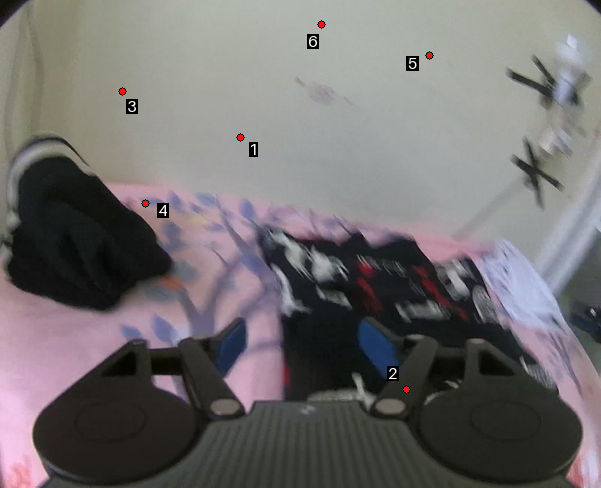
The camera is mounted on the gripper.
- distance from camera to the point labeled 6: 11.6in.
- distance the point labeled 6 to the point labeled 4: 15.2in.
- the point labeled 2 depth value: 2.5in.
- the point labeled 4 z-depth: 15.1in.
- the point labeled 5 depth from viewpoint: 12.9in.
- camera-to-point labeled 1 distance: 15.5in.
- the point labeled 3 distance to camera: 11.9in.
